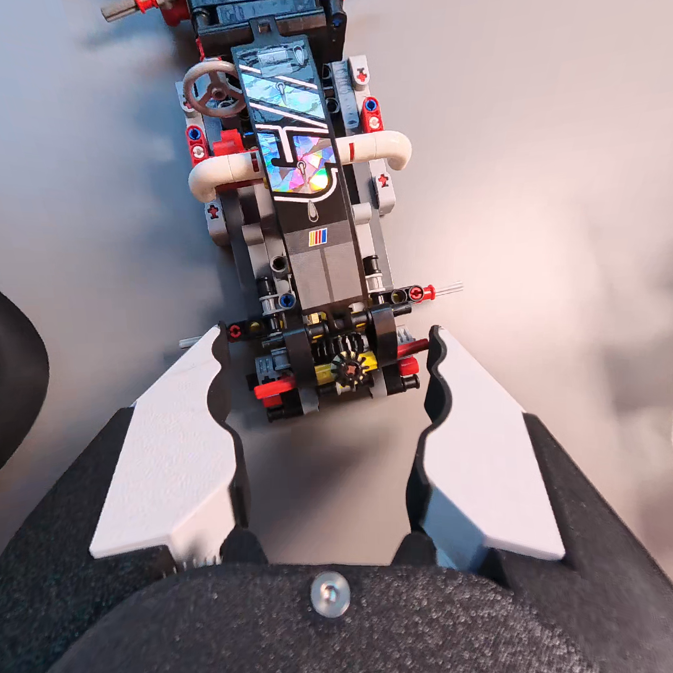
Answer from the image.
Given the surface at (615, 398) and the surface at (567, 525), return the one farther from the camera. surface at (615, 398)
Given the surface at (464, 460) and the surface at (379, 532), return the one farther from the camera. surface at (379, 532)
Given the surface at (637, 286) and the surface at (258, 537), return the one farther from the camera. surface at (637, 286)
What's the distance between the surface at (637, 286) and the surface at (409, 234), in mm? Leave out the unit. 132
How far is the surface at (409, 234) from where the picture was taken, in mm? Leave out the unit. 181
